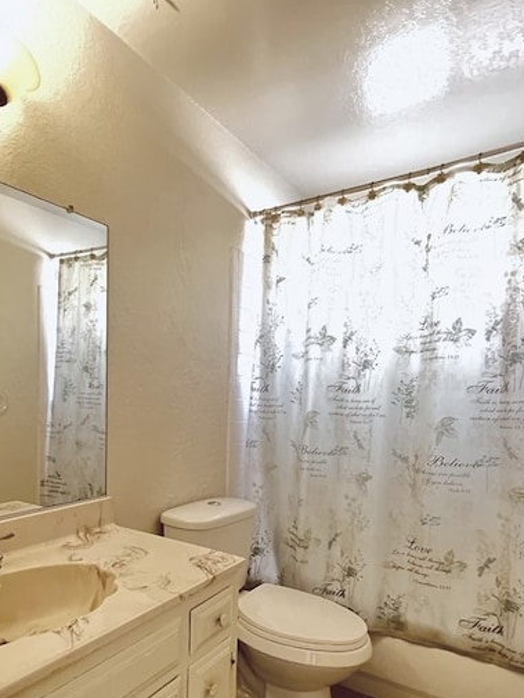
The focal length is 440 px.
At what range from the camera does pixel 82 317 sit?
1.34m

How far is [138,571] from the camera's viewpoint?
3.12ft

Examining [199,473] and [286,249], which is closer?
[199,473]

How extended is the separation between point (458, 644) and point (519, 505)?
22.7 inches

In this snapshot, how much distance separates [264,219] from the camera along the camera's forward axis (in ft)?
7.16

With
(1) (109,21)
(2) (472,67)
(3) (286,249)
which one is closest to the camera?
(1) (109,21)

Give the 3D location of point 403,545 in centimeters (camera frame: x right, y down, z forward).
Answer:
(54, 78, 170)

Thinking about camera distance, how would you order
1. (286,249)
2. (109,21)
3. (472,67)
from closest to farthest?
(109,21) → (472,67) → (286,249)

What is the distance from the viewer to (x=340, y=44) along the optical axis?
1612 millimetres

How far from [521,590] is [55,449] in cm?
164

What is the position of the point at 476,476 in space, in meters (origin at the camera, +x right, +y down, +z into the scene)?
(0.75, 0.48, 1.65)

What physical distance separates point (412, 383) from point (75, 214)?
1.33 metres

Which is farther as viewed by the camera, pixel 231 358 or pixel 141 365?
pixel 231 358

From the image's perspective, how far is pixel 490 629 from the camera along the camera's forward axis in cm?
156

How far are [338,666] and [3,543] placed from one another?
43.1 inches

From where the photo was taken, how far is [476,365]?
67.7 inches

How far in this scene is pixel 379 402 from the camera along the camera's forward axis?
1.83 metres

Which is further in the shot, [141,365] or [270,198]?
[270,198]

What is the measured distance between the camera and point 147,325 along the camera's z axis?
5.07 feet

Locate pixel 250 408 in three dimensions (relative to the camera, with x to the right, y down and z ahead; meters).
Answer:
(-0.07, 0.30, 2.06)

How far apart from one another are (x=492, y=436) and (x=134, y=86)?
1.69 m

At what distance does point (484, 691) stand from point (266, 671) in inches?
33.0

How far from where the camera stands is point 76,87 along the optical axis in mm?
1370
